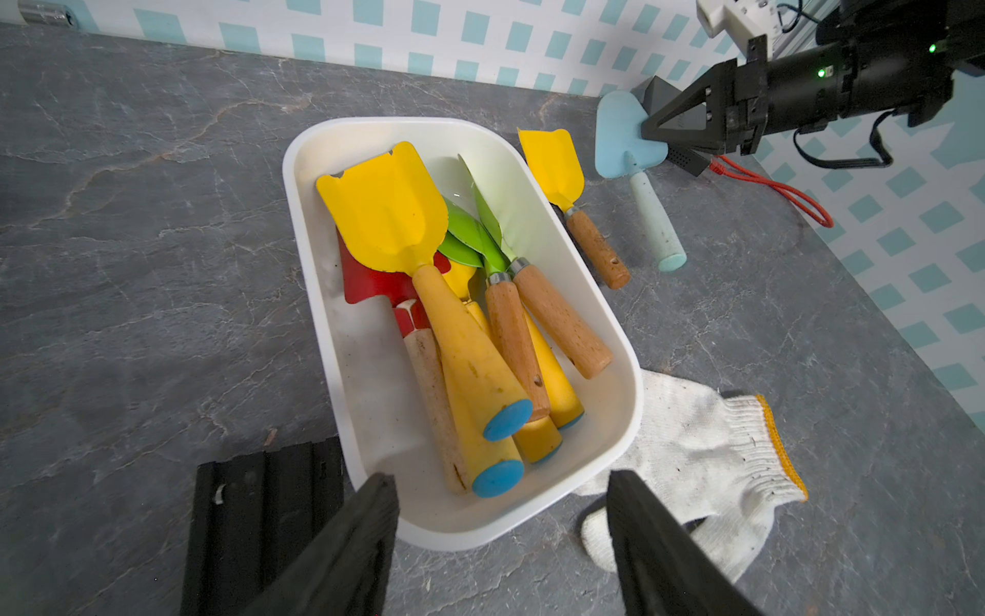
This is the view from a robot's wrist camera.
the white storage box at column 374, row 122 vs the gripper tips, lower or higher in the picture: higher
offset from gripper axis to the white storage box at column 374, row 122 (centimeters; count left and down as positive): [8.3, -8.2]
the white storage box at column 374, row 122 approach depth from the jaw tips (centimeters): 19.5
